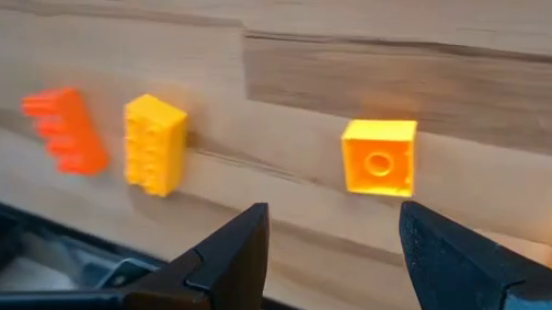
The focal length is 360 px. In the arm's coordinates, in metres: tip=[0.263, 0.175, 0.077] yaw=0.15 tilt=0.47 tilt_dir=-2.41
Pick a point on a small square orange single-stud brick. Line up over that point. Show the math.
Small square orange single-stud brick: at (380, 157)
Going straight down, the gripper lands at: (397, 98)
Error right in the image ≈ -0.001 m
Error up in the image ≈ -0.021 m
Image right, in the arm's axes = (cos(yaw), sin(yaw)) = (cos(0.15), sin(0.15)) = (0.989, 0.149)
Image up, in the arm's axes = (-sin(yaw), cos(yaw)) = (-0.149, 0.989)
Move = error right × image right + error up × image up = -0.001 × (0.989, 0.149) + (-0.021) × (-0.149, 0.989) = (0.002, -0.021) m
Target = tip + move = (0.263, 0.175) + (0.002, -0.021) = (0.265, 0.154) m
Distance to move = √(0.002² + (-0.021)²) = 0.021 m
Lined up to begin with (within 0.02 m)? 0.021 ≥ 0.02, so no
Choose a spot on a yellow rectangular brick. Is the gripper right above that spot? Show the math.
Yellow rectangular brick: at (153, 144)
Going straight down, the gripper lands at: (397, 98)
Error right in the image ≈ -0.140 m
Error up in the image ≈ -0.044 m
Image right, in the arm's axes = (cos(yaw), sin(yaw)) = (cos(0.15), sin(0.15)) = (0.989, 0.149)
Image up, in the arm's axes = (-sin(yaw), cos(yaw)) = (-0.149, 0.989)
Move = error right × image right + error up × image up = -0.140 × (0.989, 0.149) + (-0.044) × (-0.149, 0.989) = (-0.132, -0.064) m
Target = tip + move = (0.263, 0.175) + (-0.132, -0.064) = (0.131, 0.111) m
Distance to move = √((-0.132)² + (-0.064)²) = 0.147 m
Lined up (within 0.02 m)? 0.147 ≥ 0.02, so no
